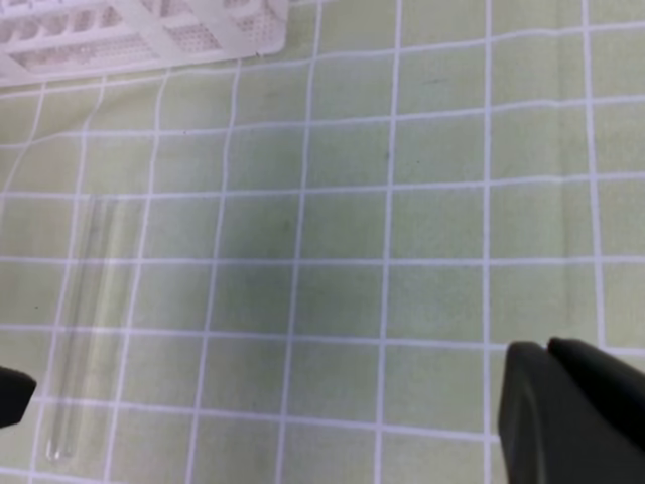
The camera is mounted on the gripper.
**Give the depth of the spot at (x=454, y=329) relative to the camera. Report lengths in millimeters. Tell me briefly.**
Looking through the camera, the spot at (x=454, y=329) is about 286 mm away.

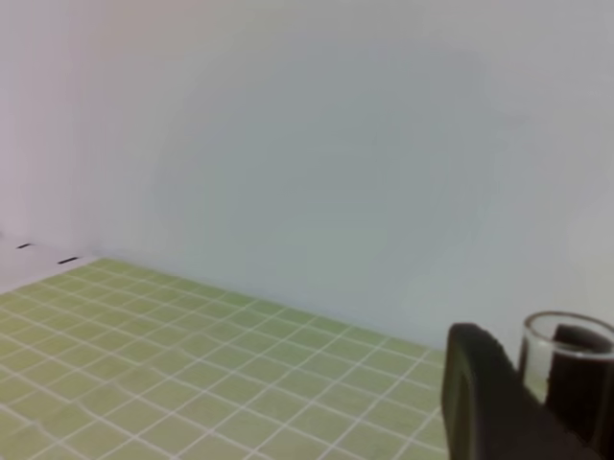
**Give the depth of the spot at (x=579, y=48) relative to the camera. Report lengths in millimeters. Tell me briefly.**
Looking through the camera, the spot at (x=579, y=48) is about 461 mm away.

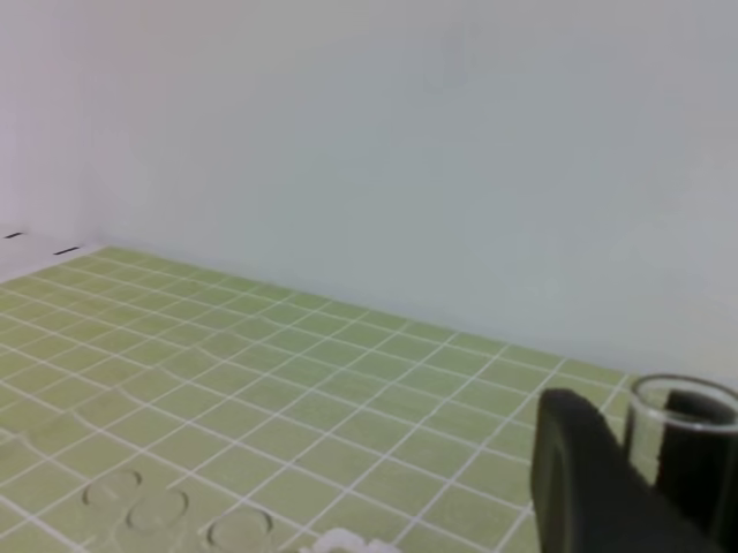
**Give the depth of the spot at (x=243, y=47) relative to the camera. Report lengths in millimeters. Tell me briefly.**
Looking through the camera, the spot at (x=243, y=47) is about 665 mm away.

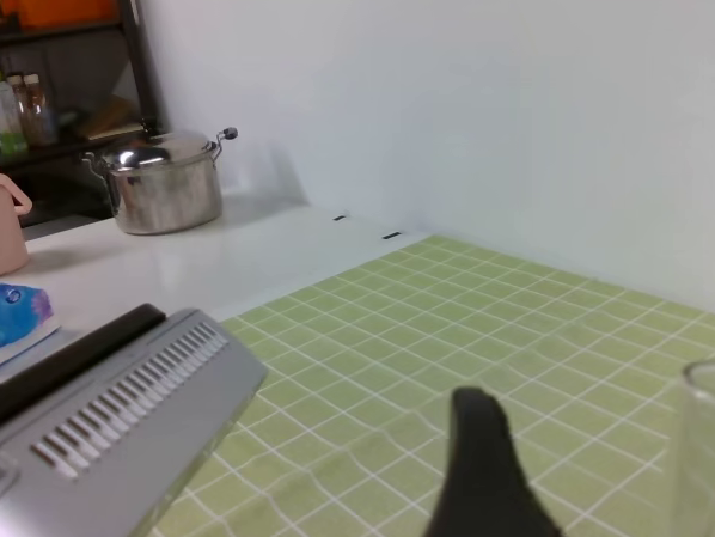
**Give the depth of the spot at (x=702, y=202) relative to the camera. Report lengths in millimeters. Tell me briefly.**
Looking through the camera, the spot at (x=702, y=202) is about 765 mm away.

